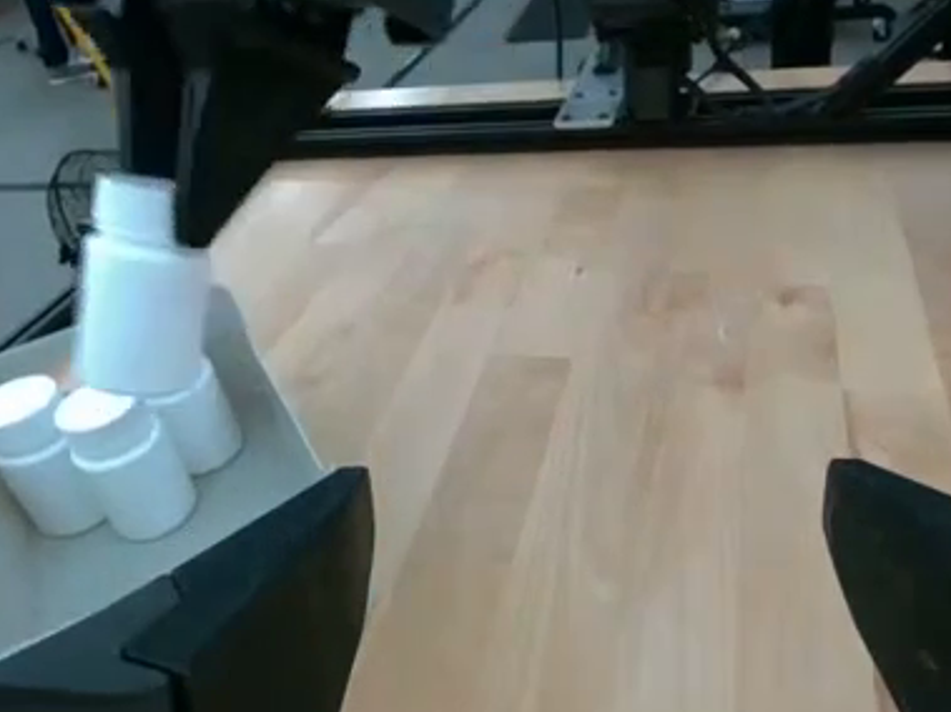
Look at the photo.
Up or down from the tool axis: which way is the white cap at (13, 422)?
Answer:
Down
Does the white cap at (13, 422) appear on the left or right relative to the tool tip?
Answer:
Left
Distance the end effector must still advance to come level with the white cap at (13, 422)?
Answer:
22.2 centimeters
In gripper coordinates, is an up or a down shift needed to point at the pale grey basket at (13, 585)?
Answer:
Down
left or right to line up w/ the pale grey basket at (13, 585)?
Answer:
Left
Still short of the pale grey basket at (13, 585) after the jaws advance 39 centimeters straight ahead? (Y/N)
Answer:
N
